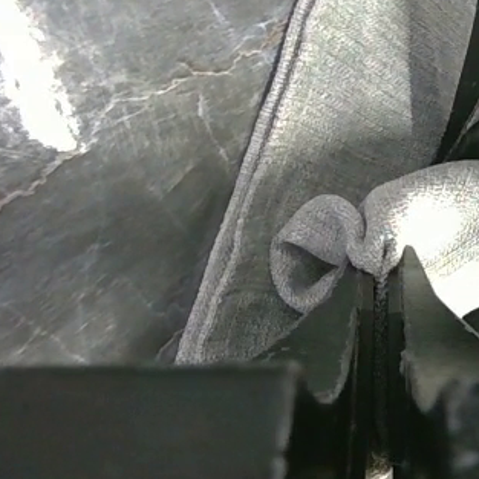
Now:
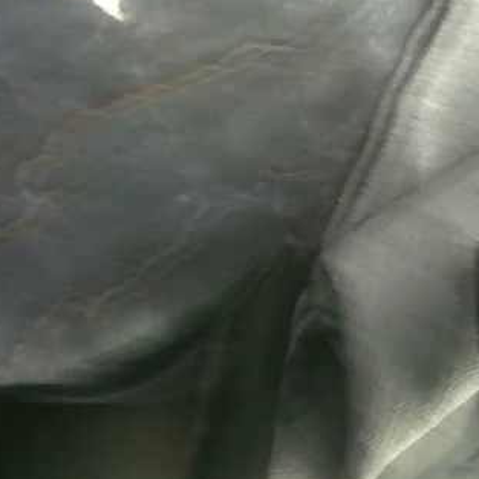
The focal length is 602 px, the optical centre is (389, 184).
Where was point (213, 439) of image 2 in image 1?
on the gripper
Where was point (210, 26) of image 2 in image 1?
out of view
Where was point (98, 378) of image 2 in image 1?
on the gripper
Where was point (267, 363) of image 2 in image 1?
on the gripper
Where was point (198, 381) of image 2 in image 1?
on the gripper
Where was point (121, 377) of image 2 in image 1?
on the gripper
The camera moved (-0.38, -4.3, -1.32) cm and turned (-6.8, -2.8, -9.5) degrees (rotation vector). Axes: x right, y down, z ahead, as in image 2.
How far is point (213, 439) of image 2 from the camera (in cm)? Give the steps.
Match in image 1: it moves with the camera, so can't triangulate
Depth by eye ~ 7.9 cm
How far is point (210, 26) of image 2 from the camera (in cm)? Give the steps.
Match in image 1: out of view, so can't triangulate
Depth by eye ~ 11.1 cm
